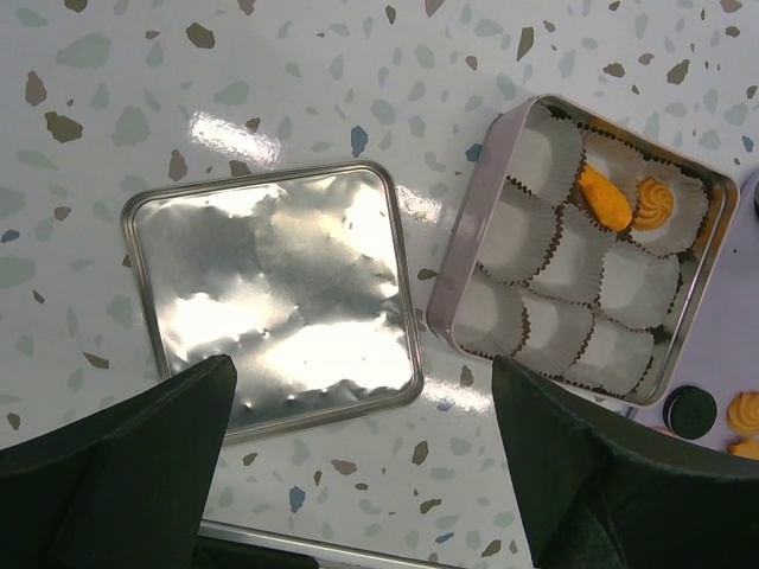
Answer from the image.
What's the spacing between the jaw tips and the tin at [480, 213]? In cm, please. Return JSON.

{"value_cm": 19.3}

